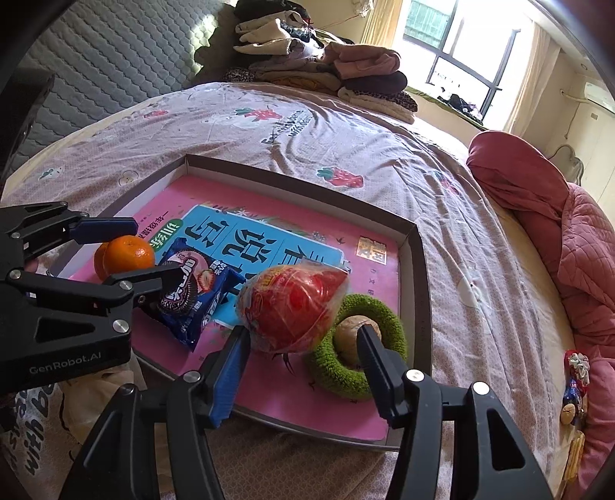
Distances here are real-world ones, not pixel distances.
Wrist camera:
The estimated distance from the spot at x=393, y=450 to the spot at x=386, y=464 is 0.03 meters.
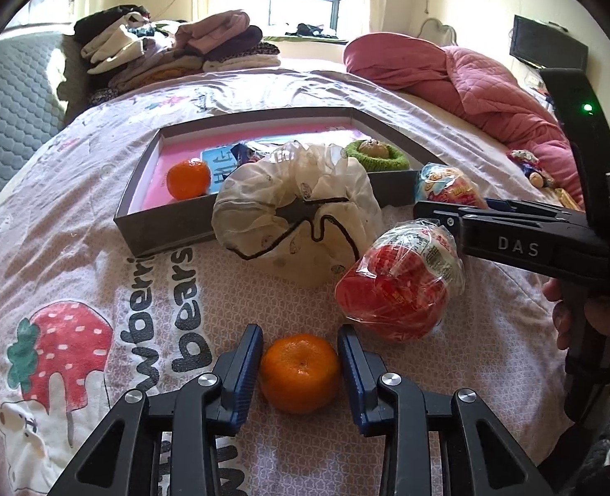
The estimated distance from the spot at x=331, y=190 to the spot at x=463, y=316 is 0.12 meters.
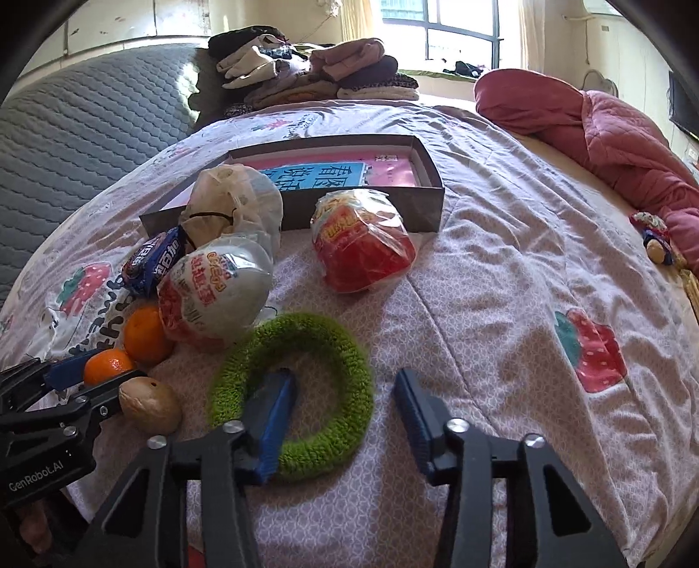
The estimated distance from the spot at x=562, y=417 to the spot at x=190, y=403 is 0.19 meters.
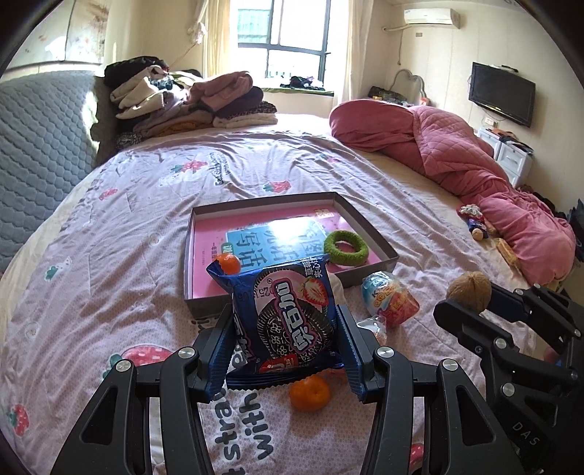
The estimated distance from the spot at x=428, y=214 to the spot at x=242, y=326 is 0.54 meters.
